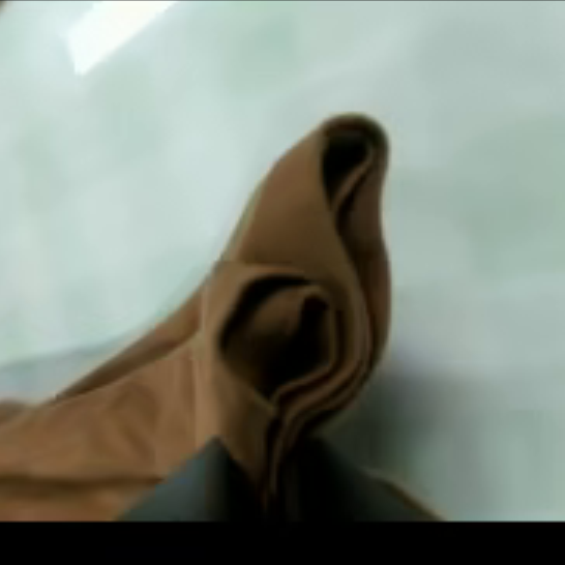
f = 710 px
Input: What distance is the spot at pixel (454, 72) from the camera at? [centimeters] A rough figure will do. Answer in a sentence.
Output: The distance between the camera and the spot at pixel (454, 72) comes out to 20 cm.
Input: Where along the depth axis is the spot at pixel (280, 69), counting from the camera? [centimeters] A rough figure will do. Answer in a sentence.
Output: From the lens, the spot at pixel (280, 69) is about 24 cm away.
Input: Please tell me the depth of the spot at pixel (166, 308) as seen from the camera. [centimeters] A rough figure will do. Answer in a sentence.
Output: The range from the camera to the spot at pixel (166, 308) is 31 cm.
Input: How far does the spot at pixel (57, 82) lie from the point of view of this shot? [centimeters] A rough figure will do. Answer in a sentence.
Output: From where the picture was taken, the spot at pixel (57, 82) is about 33 cm away.
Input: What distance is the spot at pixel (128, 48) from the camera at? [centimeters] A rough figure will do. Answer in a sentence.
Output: The spot at pixel (128, 48) sits 29 cm from the camera.
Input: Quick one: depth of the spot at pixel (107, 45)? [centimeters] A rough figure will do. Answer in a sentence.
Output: The spot at pixel (107, 45) has a depth from the camera of 30 cm.
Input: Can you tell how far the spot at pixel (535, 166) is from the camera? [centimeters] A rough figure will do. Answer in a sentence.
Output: The depth of the spot at pixel (535, 166) is 19 cm.
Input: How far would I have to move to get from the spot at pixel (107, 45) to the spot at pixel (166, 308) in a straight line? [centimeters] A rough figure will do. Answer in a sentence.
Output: The segment joining the spot at pixel (107, 45) and the spot at pixel (166, 308) has a length of 11 cm.
